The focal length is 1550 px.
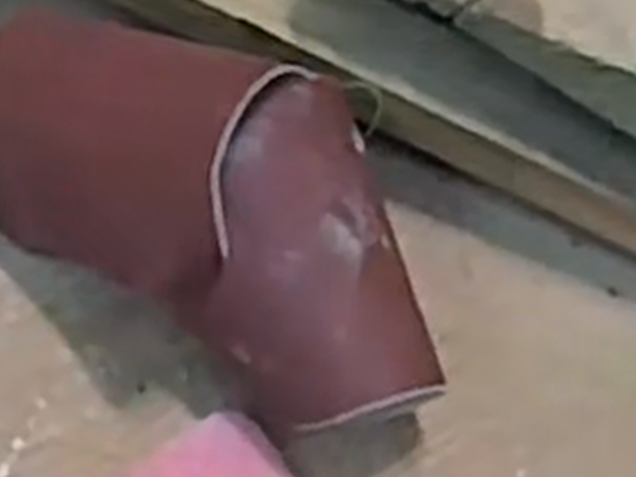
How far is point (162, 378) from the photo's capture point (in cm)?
47.8

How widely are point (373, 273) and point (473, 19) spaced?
0.258ft

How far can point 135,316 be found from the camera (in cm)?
48.9

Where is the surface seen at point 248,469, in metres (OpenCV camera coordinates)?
(-0.021, 0.068, 0.456)

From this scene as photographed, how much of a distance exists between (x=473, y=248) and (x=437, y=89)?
55 mm

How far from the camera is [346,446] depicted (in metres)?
0.473

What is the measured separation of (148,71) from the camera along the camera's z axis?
1.440 feet

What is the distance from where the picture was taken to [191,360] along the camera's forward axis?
48.0 cm

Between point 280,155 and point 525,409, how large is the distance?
0.114m

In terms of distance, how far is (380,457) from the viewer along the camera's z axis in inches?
18.59

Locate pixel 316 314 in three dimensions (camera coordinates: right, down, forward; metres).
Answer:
(0.000, 0.021, 0.432)

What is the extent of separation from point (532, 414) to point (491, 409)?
1.3 centimetres

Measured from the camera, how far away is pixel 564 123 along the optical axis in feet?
1.567

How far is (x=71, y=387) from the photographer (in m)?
0.477

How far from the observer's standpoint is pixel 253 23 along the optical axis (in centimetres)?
47.8

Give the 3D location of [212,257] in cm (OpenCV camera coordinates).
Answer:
(-3.0, 0.5, 43.4)

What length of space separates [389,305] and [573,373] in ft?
0.252
